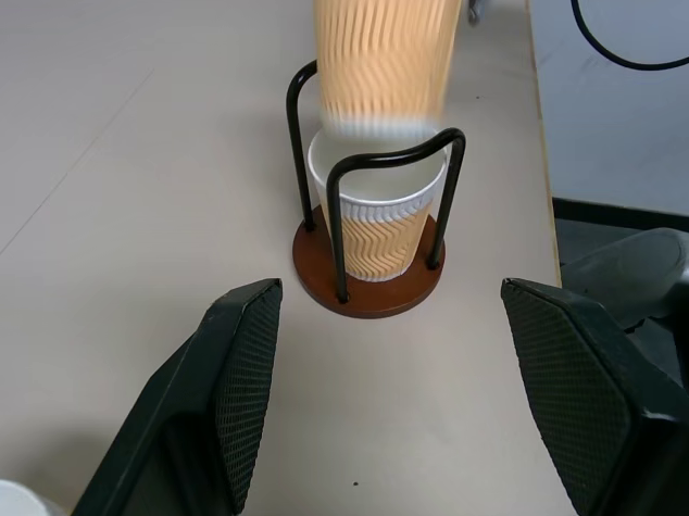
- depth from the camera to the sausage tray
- not in the image
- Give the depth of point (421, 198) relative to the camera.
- 21.0 cm
